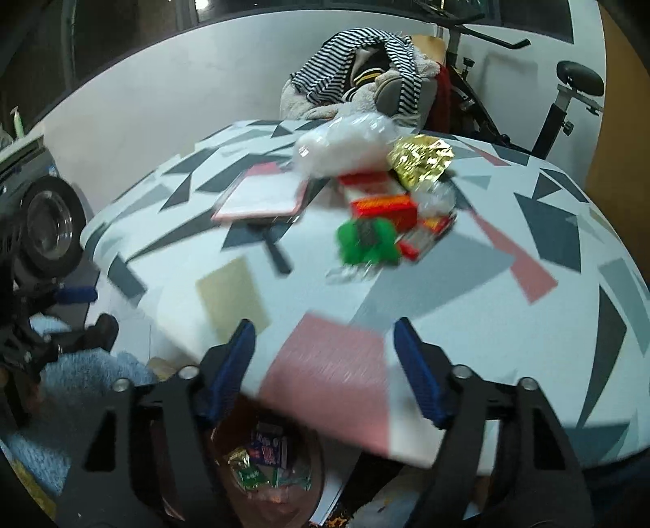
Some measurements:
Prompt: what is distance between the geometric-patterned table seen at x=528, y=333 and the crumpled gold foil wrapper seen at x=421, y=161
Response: Taking depth into account, the geometric-patterned table seen at x=528, y=333 and the crumpled gold foil wrapper seen at x=421, y=161 are 24.3 centimeters apart.

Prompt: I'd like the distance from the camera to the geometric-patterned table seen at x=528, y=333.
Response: The scene depth at the geometric-patterned table seen at x=528, y=333 is 12.8 centimeters.

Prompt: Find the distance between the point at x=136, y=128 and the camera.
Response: The point at x=136, y=128 lies at roughly 80.2 centimeters from the camera.

